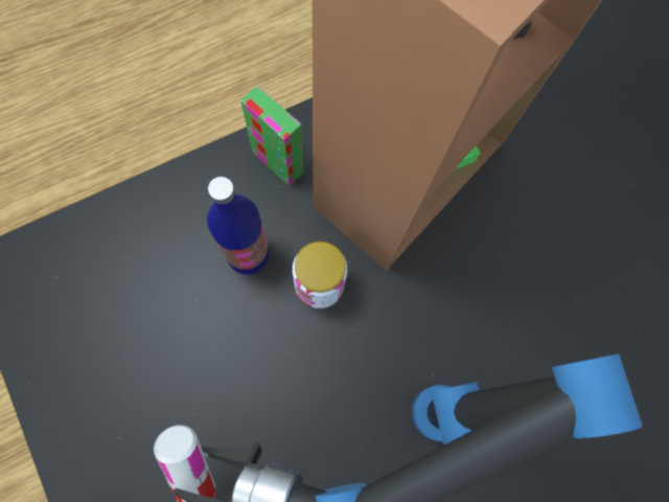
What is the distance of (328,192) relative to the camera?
2.950 ft

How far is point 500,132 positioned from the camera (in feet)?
3.384

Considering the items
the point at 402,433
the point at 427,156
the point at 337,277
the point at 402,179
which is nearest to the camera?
the point at 427,156

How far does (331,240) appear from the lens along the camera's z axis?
3.304ft

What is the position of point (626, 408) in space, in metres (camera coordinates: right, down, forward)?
(0.285, 0.154, 0.548)

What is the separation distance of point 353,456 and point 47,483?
48.2cm

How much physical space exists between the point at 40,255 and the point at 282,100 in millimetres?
1314

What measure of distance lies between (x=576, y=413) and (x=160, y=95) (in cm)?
193.4

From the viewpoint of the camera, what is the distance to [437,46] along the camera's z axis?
1.431 feet

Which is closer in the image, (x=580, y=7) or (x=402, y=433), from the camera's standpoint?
(x=580, y=7)

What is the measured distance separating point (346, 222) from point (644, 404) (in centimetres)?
58.8

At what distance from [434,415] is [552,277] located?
0.351 m

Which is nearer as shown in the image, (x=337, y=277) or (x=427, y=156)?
(x=427, y=156)

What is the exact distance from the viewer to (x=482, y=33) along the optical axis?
1.284ft

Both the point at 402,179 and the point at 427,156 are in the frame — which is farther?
the point at 402,179

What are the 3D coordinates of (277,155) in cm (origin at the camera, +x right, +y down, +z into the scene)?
(-9.6, -16.1, 94.4)

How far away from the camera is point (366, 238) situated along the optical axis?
940 mm

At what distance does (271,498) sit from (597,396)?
386 mm

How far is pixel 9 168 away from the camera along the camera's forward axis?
200.4 centimetres

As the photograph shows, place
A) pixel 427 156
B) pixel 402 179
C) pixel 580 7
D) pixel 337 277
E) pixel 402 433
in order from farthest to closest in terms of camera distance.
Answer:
pixel 402 433, pixel 337 277, pixel 580 7, pixel 402 179, pixel 427 156

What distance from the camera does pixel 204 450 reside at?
0.757 metres

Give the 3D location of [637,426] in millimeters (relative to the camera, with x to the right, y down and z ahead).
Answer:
(295, 171, 547)

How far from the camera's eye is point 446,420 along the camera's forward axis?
76.5cm
